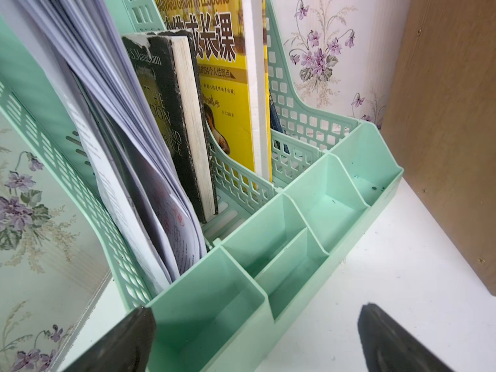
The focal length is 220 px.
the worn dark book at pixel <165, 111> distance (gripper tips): 0.243 m
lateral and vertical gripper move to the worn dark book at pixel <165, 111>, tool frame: 0.109 m to the left / 0.050 m up
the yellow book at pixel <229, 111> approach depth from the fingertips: 0.241 m
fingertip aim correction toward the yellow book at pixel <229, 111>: 0.036 m to the left / 0.046 m up
